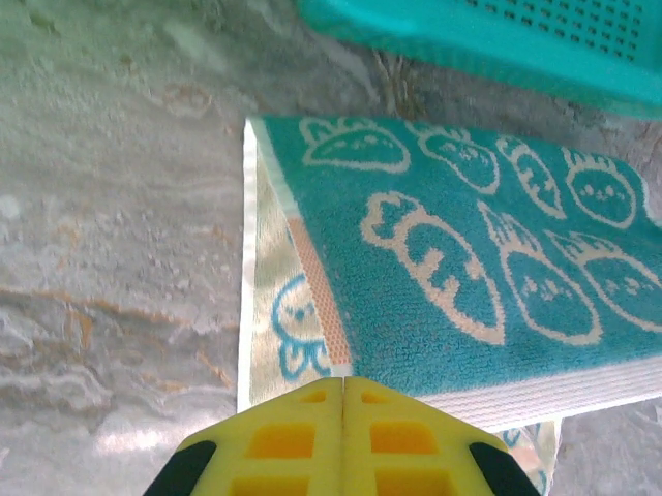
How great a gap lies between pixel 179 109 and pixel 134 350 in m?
0.124

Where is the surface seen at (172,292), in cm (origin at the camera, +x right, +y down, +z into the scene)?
(-8.5, 2.3, 20.9)

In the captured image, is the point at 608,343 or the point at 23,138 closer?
the point at 608,343

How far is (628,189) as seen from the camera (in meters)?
0.254

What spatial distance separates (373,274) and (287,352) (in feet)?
0.414

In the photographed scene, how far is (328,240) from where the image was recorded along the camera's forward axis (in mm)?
129

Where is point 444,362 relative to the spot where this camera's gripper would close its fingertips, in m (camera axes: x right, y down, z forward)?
(0.029, -0.003, 0.021)

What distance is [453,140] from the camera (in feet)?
0.714

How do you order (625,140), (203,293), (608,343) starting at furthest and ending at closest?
(625,140) → (203,293) → (608,343)

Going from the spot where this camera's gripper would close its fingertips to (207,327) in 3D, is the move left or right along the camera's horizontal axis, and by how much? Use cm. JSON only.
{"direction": "left", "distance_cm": 7.0}

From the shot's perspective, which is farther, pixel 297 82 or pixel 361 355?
pixel 297 82

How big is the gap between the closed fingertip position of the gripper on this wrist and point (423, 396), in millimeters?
26

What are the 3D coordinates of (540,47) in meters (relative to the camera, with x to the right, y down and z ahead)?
(0.074, -0.074, 0.146)

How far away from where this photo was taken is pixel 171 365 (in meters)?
0.213

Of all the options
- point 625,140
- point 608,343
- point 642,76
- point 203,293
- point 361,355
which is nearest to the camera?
point 361,355

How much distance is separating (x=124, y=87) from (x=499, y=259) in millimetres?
183

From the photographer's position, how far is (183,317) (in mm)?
213

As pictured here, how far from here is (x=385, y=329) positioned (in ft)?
0.374

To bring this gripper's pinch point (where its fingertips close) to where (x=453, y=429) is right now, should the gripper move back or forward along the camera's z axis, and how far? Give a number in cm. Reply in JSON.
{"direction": "back", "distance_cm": 2.6}

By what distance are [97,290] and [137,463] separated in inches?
3.76

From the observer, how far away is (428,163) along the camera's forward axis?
0.185m

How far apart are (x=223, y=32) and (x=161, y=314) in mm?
147

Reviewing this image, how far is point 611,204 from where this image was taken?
0.785 ft

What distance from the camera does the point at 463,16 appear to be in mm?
132

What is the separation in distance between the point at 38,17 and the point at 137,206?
89 mm

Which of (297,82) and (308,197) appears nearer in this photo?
(308,197)

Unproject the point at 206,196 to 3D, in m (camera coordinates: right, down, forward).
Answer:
(-0.067, -0.027, 0.209)
